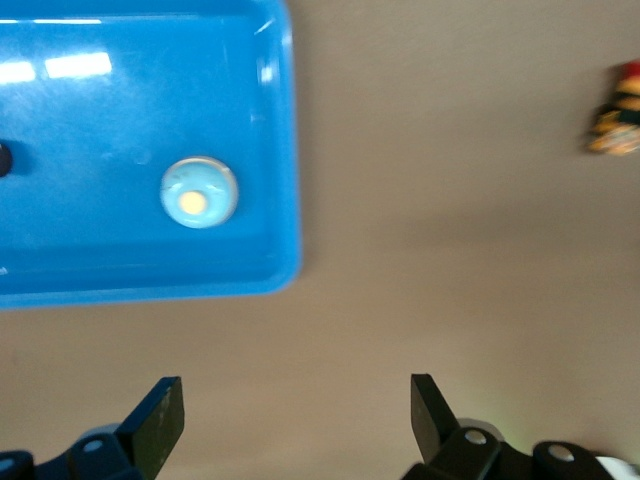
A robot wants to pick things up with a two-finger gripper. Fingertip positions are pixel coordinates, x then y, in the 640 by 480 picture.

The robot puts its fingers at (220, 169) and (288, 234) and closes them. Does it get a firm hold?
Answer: No

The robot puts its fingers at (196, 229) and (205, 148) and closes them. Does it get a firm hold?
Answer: Yes

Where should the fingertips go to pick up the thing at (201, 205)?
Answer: [[162, 156], [239, 220]]

